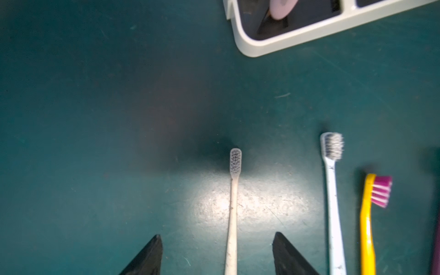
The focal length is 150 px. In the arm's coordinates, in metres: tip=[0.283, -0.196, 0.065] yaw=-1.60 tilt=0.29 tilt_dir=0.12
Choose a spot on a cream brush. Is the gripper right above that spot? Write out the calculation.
Cream brush: at (234, 202)
Going straight down, the gripper lands at: (219, 194)
Error right in the picture ≈ 0.014 m
Error up in the picture ≈ -0.006 m
Picture right, in the arm's axes = (cos(yaw), sin(yaw)) = (cos(-1.60), sin(-1.60)) = (-0.029, -1.000)
Picture up, in the arm's axes = (-sin(yaw), cos(yaw)) = (1.000, -0.029)
Move = error right × picture right + error up × picture up = 0.014 × (-0.029, -1.000) + (-0.006) × (1.000, -0.029) = (-0.006, -0.014) m
Target = tip + move = (0.283, -0.196) + (-0.006, -0.014) = (0.277, -0.210) m
Length of the move = √((-0.006)² + (-0.014)²) = 0.015 m
Lined up (within 0.02 m)? 0.015 < 0.02, so yes
